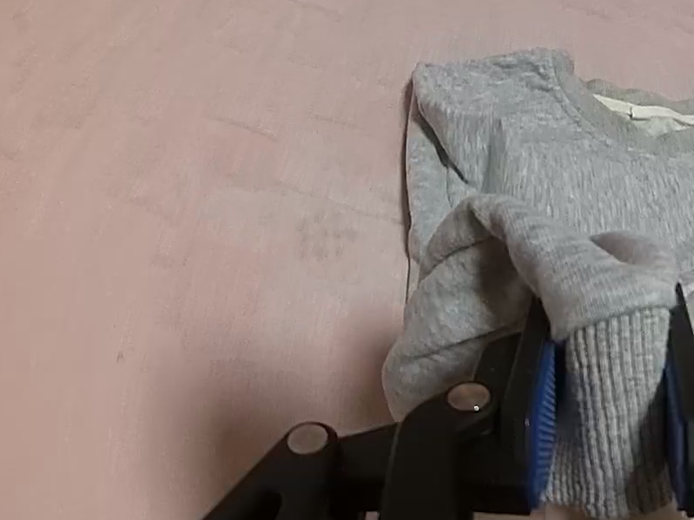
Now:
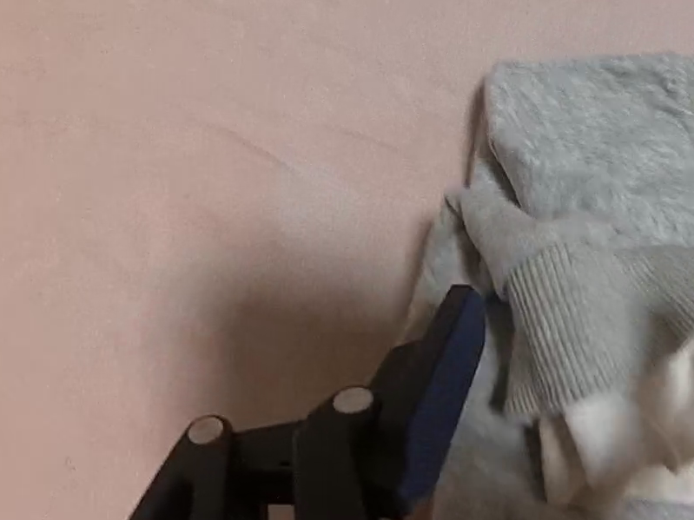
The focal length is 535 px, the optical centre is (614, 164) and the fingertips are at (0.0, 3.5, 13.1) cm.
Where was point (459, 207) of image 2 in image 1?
[403, 156]
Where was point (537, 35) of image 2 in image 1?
[445, 42]
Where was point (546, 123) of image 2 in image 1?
[455, 103]
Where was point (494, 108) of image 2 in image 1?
[419, 94]
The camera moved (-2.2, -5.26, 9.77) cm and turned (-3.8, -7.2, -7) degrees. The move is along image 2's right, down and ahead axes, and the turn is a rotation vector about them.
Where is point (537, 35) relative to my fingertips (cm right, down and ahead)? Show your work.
Match in image 1: (445, 42)
Lens distortion: too large to triangulate
Depth by eye ≈ 25.9 cm
Right of the camera ≈ -3.8 cm
Down from the camera ≈ -6.4 cm
From the fingertips = (right, down, depth) - fingertips = (-3.8, -6.4, 25.9) - (0.0, 3.5, 13.1) = (-3.8, -9.9, 12.8) cm
Between the fingers? no
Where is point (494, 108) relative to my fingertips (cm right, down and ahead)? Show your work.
Match in image 1: (419, 94)
Lens distortion: too large to triangulate
Depth by eye ≈ 21.7 cm
Right of the camera = (x - centre x) * depth / focal length = (494 - 614) * 21.7 / 535 = -4.9 cm
Down from the camera = (y - centre y) * depth / focal length = (108 - 164) * 21.7 / 535 = -2.3 cm
From the fingertips = (right, down, depth) - fingertips = (-4.9, -2.3, 21.7) - (0.0, 3.5, 13.1) = (-4.9, -5.8, 8.6) cm
Between the fingers? no
